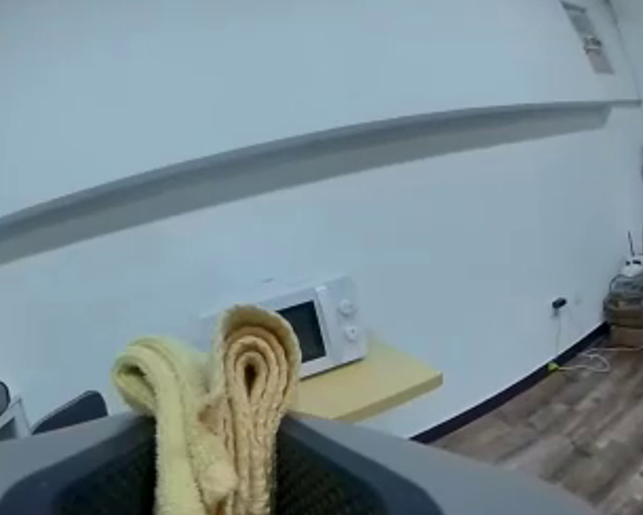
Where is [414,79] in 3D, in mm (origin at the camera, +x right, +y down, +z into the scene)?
(435, -765, 1331)

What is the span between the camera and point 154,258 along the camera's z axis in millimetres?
1130

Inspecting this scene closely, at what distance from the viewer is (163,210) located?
114.6 cm

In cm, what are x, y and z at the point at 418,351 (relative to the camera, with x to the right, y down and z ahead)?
(45.9, 42.7, 148.4)

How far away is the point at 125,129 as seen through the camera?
3.138 ft

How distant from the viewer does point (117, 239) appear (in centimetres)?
108.3

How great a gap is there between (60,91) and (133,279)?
0.822 meters

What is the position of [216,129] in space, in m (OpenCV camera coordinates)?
(-0.364, -0.470, 1.063)

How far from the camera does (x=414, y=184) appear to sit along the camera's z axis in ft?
4.880

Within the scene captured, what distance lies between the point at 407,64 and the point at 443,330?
1.204 meters

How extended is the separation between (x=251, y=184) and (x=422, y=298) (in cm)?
91.3

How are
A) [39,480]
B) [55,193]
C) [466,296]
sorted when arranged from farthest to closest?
1. [466,296]
2. [55,193]
3. [39,480]

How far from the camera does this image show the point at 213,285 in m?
1.201

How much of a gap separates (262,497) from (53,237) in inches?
55.27

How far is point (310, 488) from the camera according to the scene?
0.263 feet

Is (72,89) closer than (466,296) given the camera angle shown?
Yes

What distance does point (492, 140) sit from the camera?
1.659 meters

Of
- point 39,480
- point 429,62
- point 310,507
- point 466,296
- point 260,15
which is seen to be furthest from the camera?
point 466,296

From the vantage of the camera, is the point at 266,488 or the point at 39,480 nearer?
the point at 39,480

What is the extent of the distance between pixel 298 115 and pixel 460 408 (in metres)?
1.592

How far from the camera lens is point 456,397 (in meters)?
1.570

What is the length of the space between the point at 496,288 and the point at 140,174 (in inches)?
68.12

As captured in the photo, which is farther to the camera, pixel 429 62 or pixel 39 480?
pixel 429 62
